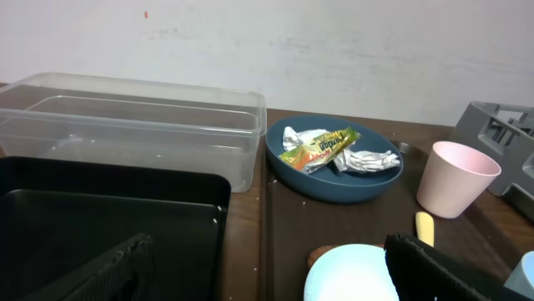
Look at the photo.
Query: Based on this wrist cam shot, is the blue plate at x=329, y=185 left of where the TCP is now?
Result: nope
Query: How far apart sideways are the gripper tips and the cup at x=462, y=170, and in what direction? No need to be exact.
Result: 23 centimetres to the right
